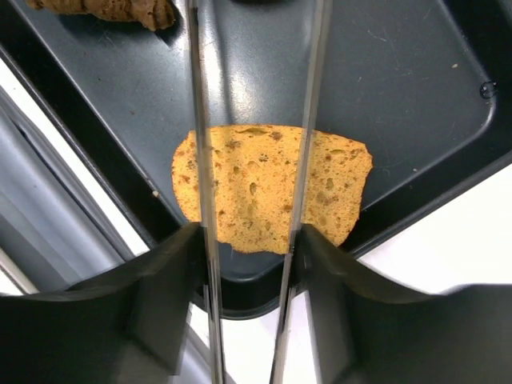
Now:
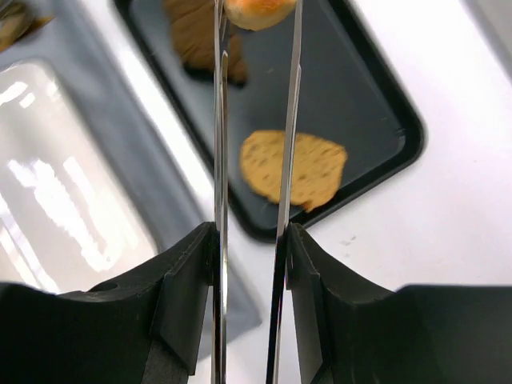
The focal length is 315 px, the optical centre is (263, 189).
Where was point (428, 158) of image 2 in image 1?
out of view
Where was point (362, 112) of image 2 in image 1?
[407, 57]
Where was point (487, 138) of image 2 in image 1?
out of view
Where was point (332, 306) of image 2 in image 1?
on the gripper
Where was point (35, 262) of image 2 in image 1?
out of view
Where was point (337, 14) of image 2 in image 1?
out of view
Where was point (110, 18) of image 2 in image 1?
out of view
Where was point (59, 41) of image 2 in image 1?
out of view
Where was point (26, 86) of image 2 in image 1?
out of view
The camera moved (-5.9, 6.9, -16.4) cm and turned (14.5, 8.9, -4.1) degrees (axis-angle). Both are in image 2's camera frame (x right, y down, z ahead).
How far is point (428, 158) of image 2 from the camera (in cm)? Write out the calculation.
Same point in image 1: out of view, so can't triangulate
Depth ≈ 37.7 cm
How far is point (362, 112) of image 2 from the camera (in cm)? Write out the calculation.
Same point in image 1: (407, 57)
Lens distortion: small
Corrected for the turn = (407, 57) rotated by (-14.5, -8.9, 4.1) degrees = (349, 156)
Disparity in y = 156 − 112 = 44 px
Pixels from centre = 156 − 189 = -33 px
Depth = (focal length × move down − pixels from centre × move ahead) ÷ disparity = (315 × 6.9 − (-33) × (-16.4)) ÷ 44 = (2173.5 − 541.2) ÷ 44 = 1632.3 ÷ 44 = 37.1 cm
